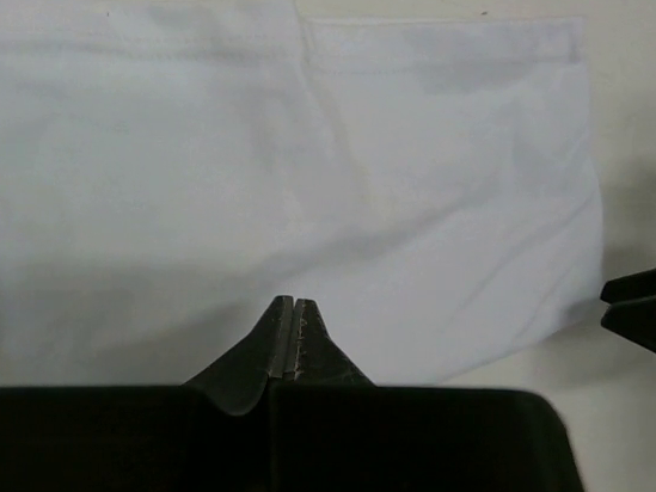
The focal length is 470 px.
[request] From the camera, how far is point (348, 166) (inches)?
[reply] Maybe 8.6 inches.
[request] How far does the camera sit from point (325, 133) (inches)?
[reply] I'd estimate 8.4 inches.
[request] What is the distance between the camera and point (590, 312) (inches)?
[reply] The depth is 12.3 inches.
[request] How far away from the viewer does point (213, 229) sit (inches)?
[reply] Point (213, 229) sits about 7.6 inches away.
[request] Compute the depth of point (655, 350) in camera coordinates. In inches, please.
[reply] I'd say 9.6 inches.
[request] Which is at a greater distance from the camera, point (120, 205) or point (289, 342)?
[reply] I'd go with point (120, 205).
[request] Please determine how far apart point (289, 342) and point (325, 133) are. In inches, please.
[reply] Roughly 5.2 inches.
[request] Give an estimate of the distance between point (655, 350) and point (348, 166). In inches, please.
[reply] approx 7.3 inches
